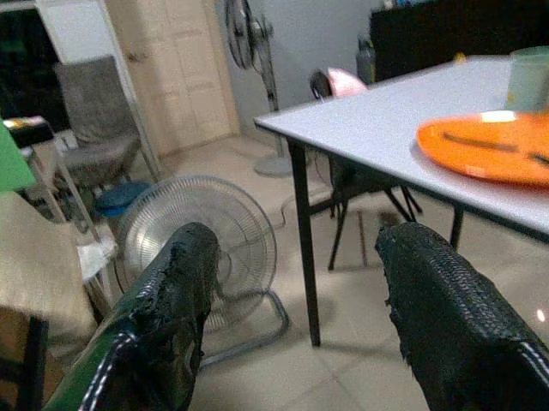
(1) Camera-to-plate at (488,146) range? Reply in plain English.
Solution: 420mm.
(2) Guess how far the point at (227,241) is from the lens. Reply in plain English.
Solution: The camera is 983mm from the point at (227,241).
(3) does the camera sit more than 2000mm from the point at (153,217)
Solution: No.
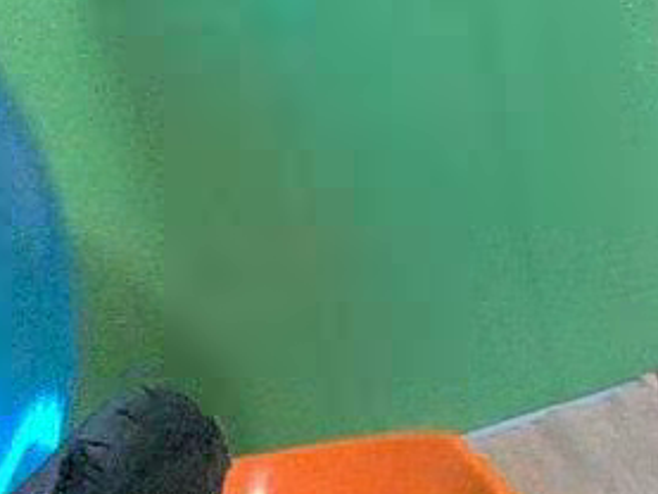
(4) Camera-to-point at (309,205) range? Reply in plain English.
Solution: 410mm.
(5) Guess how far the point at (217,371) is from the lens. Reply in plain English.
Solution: The camera is 427mm from the point at (217,371).
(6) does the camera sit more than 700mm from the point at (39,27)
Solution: No.
